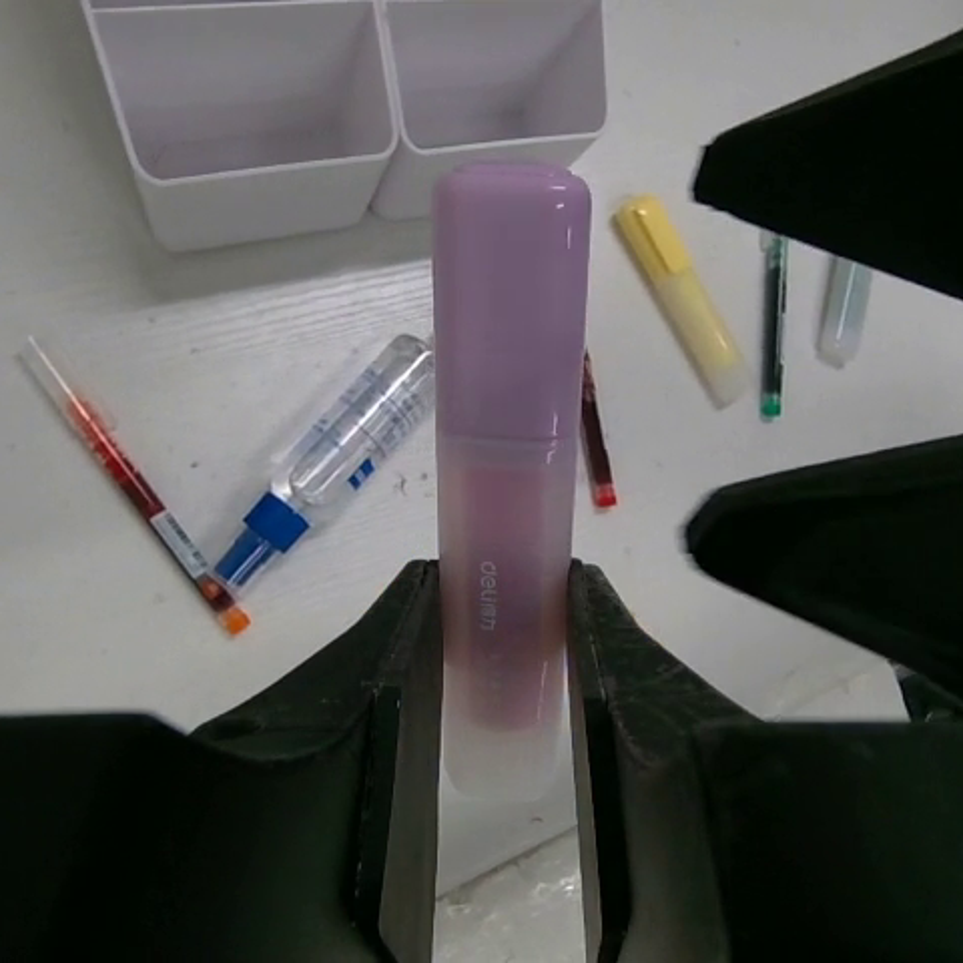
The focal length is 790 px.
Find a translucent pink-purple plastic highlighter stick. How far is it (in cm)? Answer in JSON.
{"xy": [510, 382], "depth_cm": 11.9}
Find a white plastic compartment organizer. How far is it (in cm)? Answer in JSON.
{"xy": [267, 201], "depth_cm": 30.4}
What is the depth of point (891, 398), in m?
0.48
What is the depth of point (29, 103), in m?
0.31
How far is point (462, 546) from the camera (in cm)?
13.1
